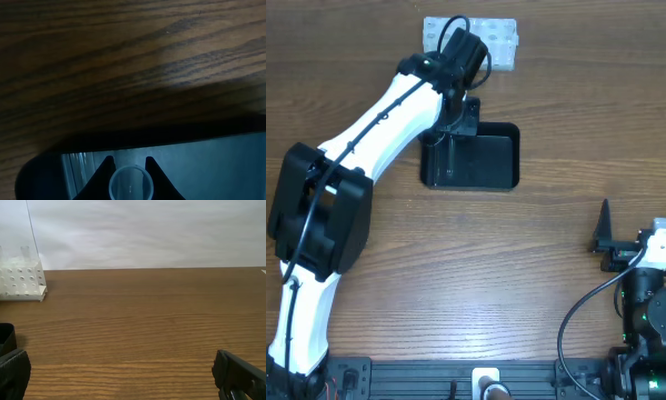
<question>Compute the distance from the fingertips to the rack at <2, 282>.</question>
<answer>Distance from the claw tips to the rack at <2, 282> is estimated at 44.1cm.</answer>
